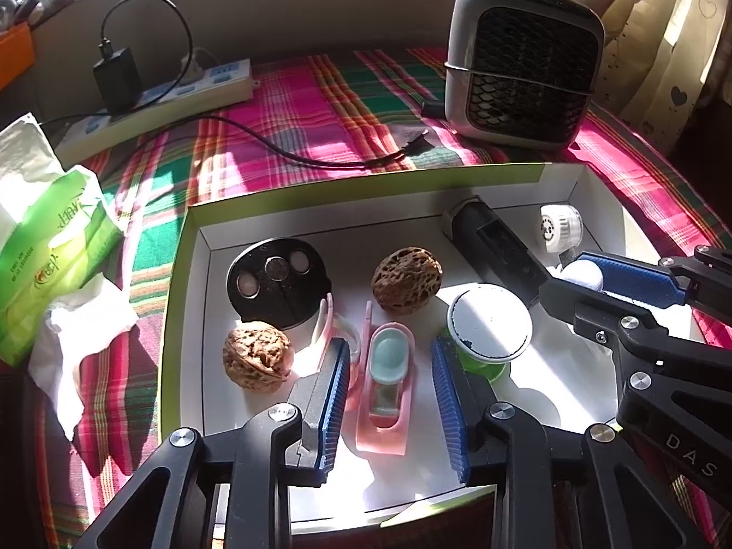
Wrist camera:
width across the walnut at pixel (x=406, y=278): 31 millimetres.
